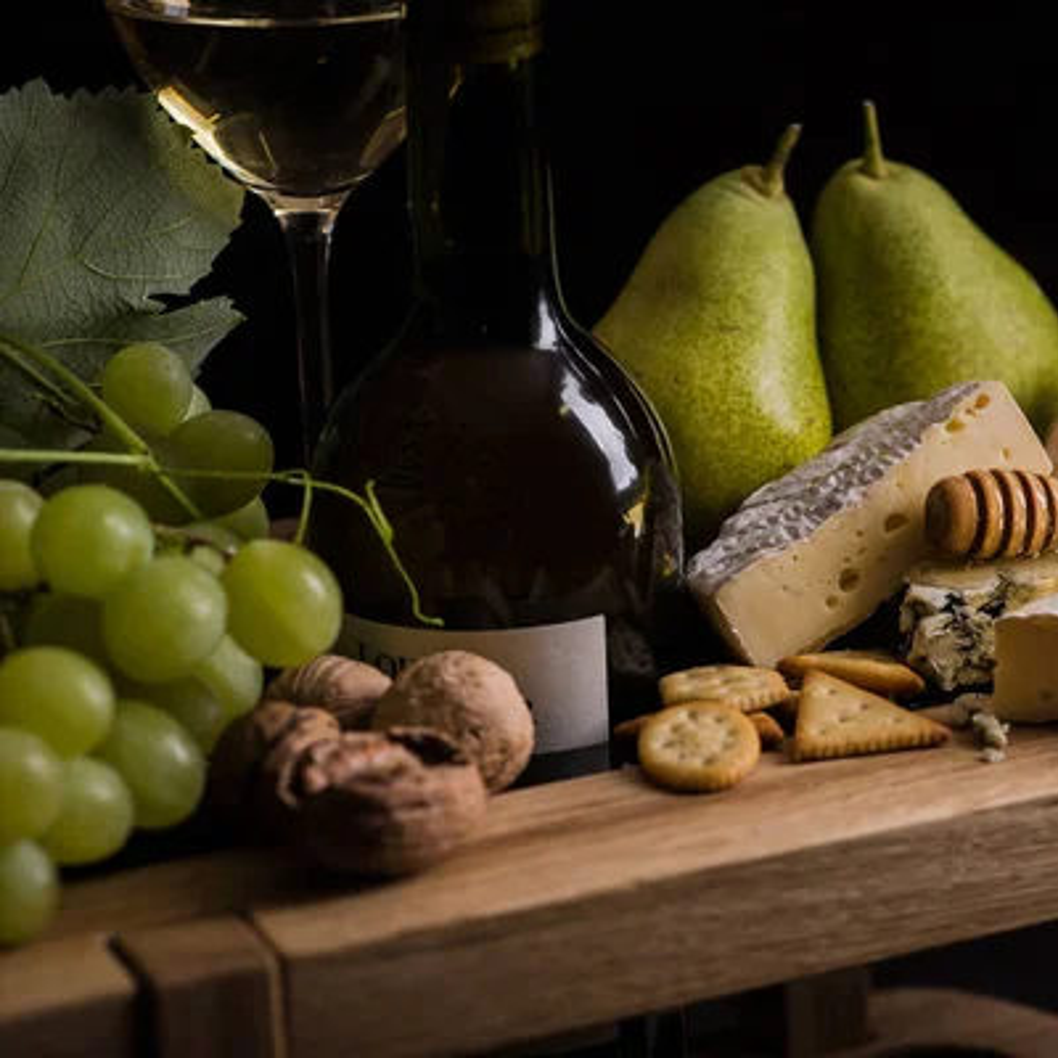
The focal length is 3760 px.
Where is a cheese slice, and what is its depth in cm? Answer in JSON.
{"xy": [850, 522], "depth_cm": 92.8}
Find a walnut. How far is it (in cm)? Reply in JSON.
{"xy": [384, 800], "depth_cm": 79.9}
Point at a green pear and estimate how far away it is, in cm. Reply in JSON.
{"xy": [728, 337], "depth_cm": 101.5}
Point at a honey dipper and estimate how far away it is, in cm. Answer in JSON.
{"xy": [1017, 514], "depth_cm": 91.8}
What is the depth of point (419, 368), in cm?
88.8
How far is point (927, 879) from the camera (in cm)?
84.3
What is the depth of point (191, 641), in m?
0.81
